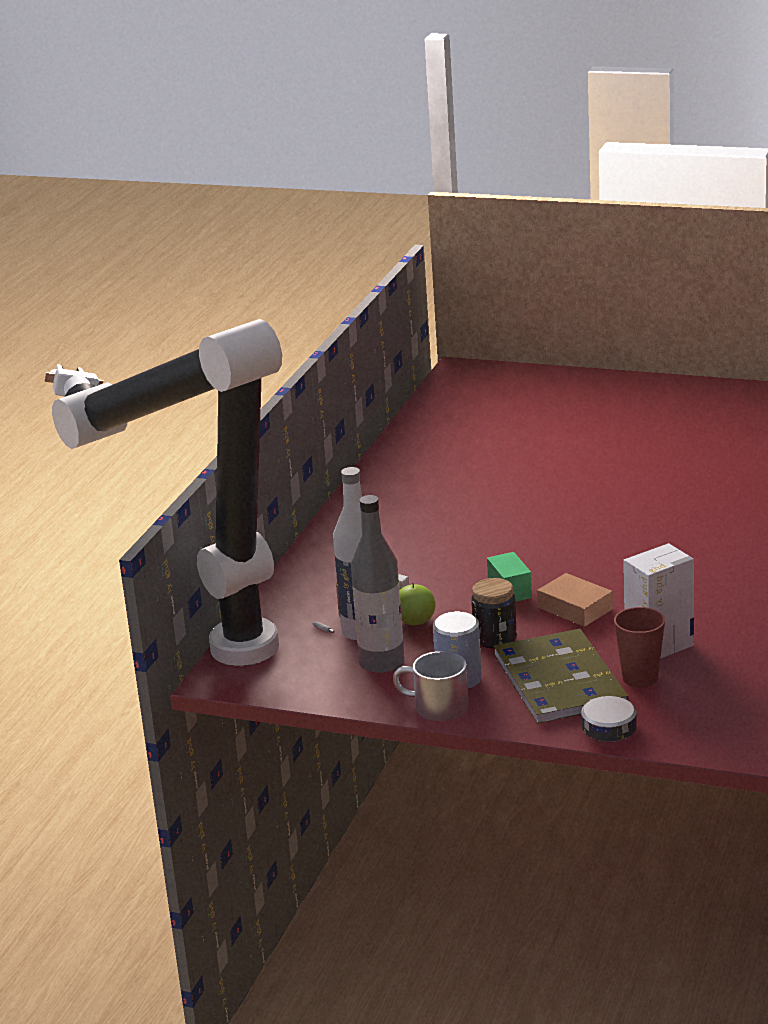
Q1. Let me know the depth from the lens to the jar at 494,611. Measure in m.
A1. ~3.40 meters.

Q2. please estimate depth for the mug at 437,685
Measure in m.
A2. ~3.23 meters.

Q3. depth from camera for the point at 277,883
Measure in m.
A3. ~4.02 meters.

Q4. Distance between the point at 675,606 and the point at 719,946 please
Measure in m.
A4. ~0.92 meters.

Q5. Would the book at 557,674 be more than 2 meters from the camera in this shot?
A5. Yep.

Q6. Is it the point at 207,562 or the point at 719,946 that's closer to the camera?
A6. The point at 207,562.

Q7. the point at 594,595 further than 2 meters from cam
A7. Yep.

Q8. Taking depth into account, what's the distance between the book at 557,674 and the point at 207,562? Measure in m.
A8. ~0.60 meters.

